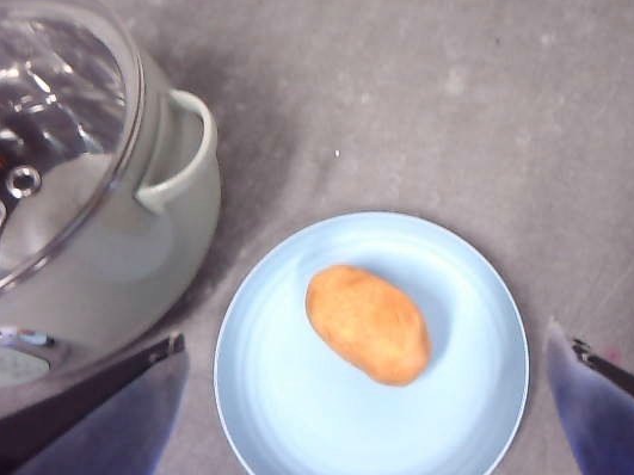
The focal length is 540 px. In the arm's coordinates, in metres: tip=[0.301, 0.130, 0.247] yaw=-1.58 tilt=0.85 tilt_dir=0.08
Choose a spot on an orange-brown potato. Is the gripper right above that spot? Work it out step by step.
Orange-brown potato: at (367, 320)
Where the gripper would land: (401, 451)
Gap right in the picture: about -0.017 m
Gap up in the picture: about 0.066 m
Picture right, in the arm's axes = (cos(yaw), sin(yaw)) = (cos(-1.58), sin(-1.58)) = (-0.009, -1.000)
Picture up, in the arm's axes = (-sin(yaw), cos(yaw)) = (1.000, -0.009)
Move = gap right * picture right + gap up * picture up = -0.017 * (-0.009, -1.000) + 0.066 * (1.000, -0.009) = (0.066, 0.016) m
Target = tip + move = (0.301, 0.130) + (0.066, 0.016) = (0.367, 0.146) m
Length of the move = sqrt(0.066^2 + 0.016^2) = 0.068 m
Lined up (within 0.02 m)? 0.068 >= 0.02, so no
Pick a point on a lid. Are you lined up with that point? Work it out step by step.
Lid: at (59, 66)
Where the gripper would land: (401, 451)
Gap right in the picture: about -0.239 m
Gap up in the picture: about 0.253 m
Picture right, in the arm's axes = (cos(yaw), sin(yaw)) = (cos(-1.58), sin(-1.58)) = (-0.009, -1.000)
Picture up, in the arm's axes = (-sin(yaw), cos(yaw)) = (1.000, -0.009)
Move = gap right * picture right + gap up * picture up = -0.239 * (-0.009, -1.000) + 0.253 * (1.000, -0.009) = (0.255, 0.237) m
Target = tip + move = (0.301, 0.130) + (0.255, 0.237) = (0.556, 0.367) m
Length of the move = sqrt(0.255^2 + 0.237^2) = 0.348 m
Lined up (within 0.02 m)? 0.348 >= 0.02, so no
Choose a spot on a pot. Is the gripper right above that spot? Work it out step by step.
Pot: at (91, 127)
Where the gripper would land: (401, 451)
Gap right in the picture: about -0.235 m
Gap up in the picture: about 0.233 m
Picture right, in the arm's axes = (cos(yaw), sin(yaw)) = (cos(-1.58), sin(-1.58)) = (-0.009, -1.000)
Picture up, in the arm's axes = (-sin(yaw), cos(yaw)) = (1.000, -0.009)
Move = gap right * picture right + gap up * picture up = -0.235 * (-0.009, -1.000) + 0.233 * (1.000, -0.009) = (0.235, 0.233) m
Target = tip + move = (0.301, 0.130) + (0.235, 0.233) = (0.536, 0.363) m
Length of the move = sqrt(0.235^2 + 0.233^2) = 0.331 m
Lined up (within 0.02 m)? 0.331 >= 0.02, so no
